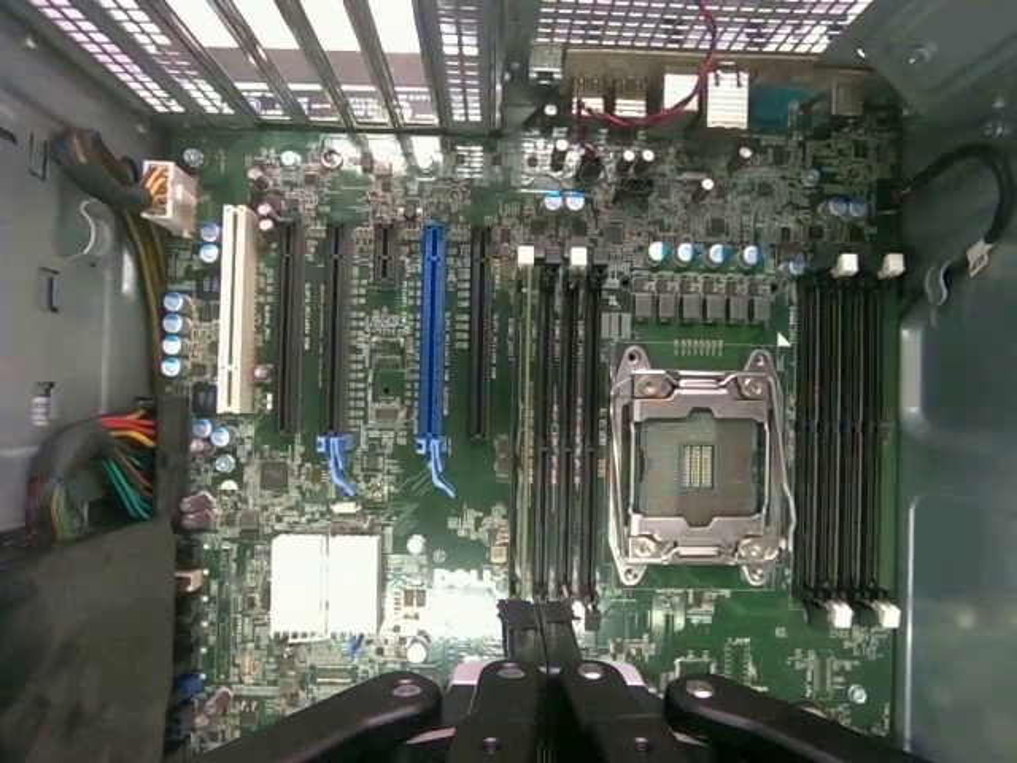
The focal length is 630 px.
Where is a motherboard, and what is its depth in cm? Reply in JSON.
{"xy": [552, 364], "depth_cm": 27.2}
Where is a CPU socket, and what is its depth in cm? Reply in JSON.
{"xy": [696, 476], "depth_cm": 27.2}
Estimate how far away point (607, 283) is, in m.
0.275
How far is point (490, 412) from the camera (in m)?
0.272
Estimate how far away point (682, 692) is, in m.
0.093
